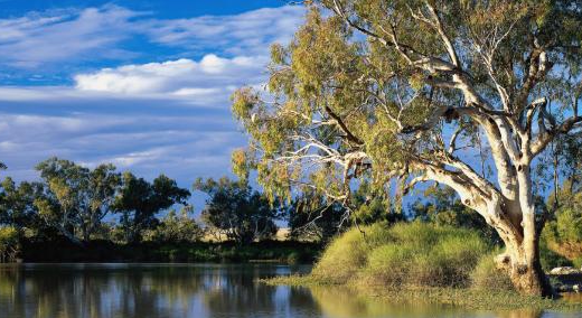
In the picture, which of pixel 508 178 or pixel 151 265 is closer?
pixel 508 178

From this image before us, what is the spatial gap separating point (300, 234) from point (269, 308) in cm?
3552

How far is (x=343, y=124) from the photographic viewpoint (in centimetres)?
2201

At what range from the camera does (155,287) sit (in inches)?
1101

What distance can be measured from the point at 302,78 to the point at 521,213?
6.63 metres

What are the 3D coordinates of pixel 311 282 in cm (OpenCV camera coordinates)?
(67, 404, 2847)

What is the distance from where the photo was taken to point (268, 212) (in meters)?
58.4

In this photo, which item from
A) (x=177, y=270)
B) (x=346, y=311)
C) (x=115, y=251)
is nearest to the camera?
(x=346, y=311)

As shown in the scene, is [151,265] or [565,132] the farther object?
[151,265]

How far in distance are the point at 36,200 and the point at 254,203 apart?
14081mm

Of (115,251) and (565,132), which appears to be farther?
(115,251)

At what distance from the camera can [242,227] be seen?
58106mm

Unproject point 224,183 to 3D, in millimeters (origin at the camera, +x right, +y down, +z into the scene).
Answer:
(-4415, 1593, 57126)

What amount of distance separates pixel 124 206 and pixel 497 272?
123 ft

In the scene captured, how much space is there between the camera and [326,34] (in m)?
21.3

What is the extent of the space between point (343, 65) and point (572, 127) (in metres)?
6.37

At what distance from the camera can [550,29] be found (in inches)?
856

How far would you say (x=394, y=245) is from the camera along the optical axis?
2642 centimetres

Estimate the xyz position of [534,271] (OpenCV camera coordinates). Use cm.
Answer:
(602, 278, 2179)

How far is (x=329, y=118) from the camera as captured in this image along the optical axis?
22.3 metres

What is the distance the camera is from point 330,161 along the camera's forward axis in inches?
921

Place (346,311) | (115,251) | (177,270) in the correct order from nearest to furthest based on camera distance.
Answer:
(346,311)
(177,270)
(115,251)

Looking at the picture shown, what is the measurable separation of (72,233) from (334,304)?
128ft
